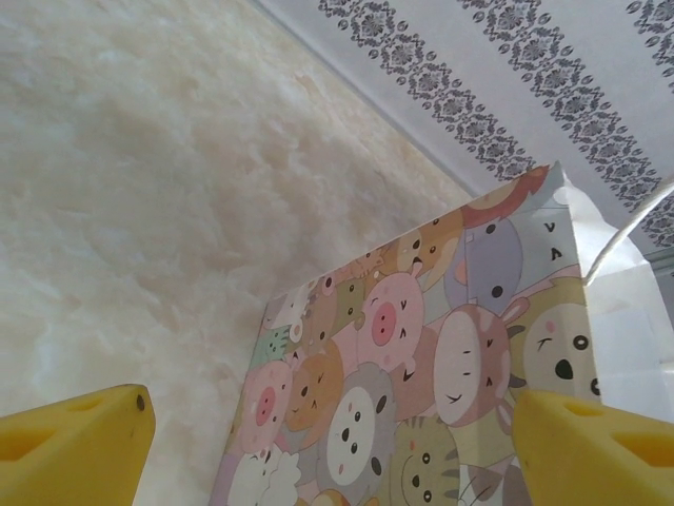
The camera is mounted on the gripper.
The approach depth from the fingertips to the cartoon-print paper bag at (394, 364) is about 0.105 m.
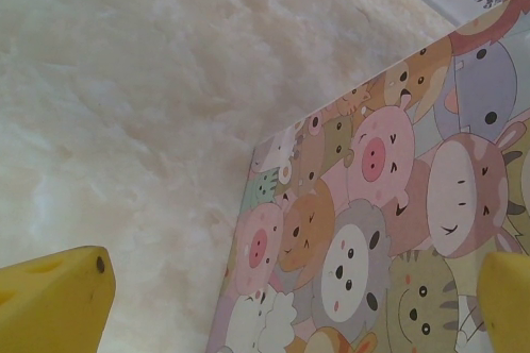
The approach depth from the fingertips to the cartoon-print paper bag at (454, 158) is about 0.092 m.
